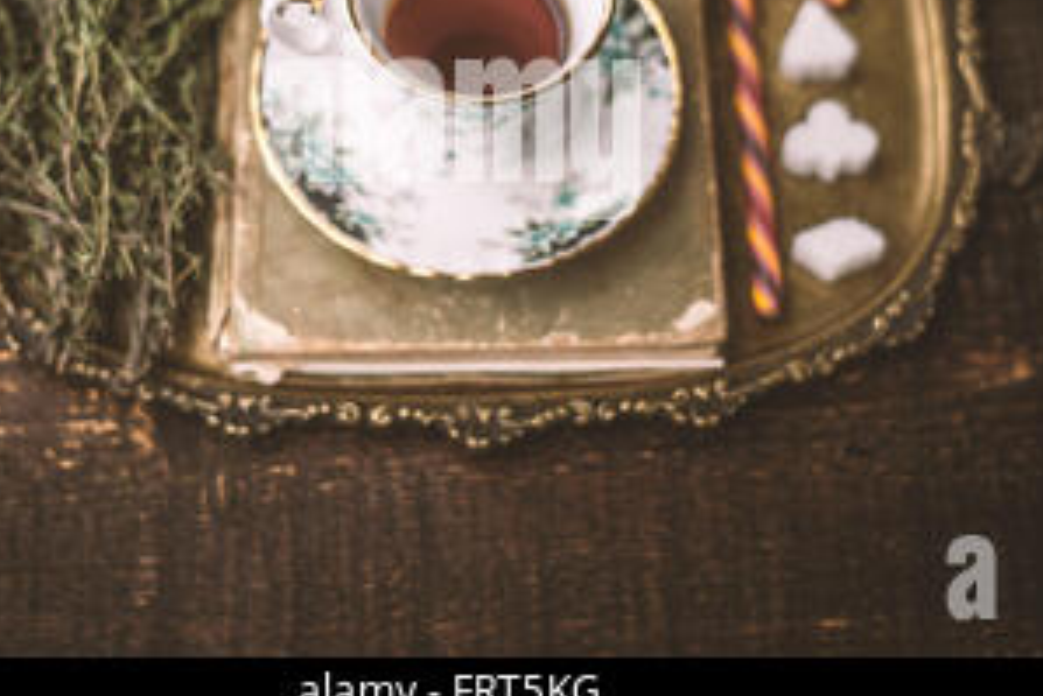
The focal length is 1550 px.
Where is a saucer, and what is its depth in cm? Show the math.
Location: (467, 152)
Edge pixels: (264, 159), (673, 141)
Span in pixels = sqrt((673 - 264)**2 + (159 - 141)**2) = 409 px
Actual span ~ 13.0 cm
Distance = focal length * actual span / span in pixels = 1550 * 13.0 / 409 = 49.3 cm
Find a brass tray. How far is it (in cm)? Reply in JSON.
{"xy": [887, 92], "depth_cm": 53.2}
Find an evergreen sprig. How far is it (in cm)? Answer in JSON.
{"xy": [12, 36], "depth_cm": 50.6}
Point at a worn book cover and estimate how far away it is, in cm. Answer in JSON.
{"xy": [414, 313], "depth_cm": 49.8}
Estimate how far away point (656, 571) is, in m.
0.501
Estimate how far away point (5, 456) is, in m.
0.507
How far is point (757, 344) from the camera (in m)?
0.512
